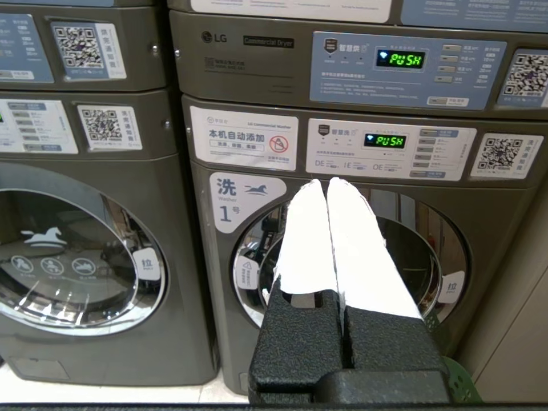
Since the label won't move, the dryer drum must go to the right in the image to meet it.
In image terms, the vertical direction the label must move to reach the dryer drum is down.
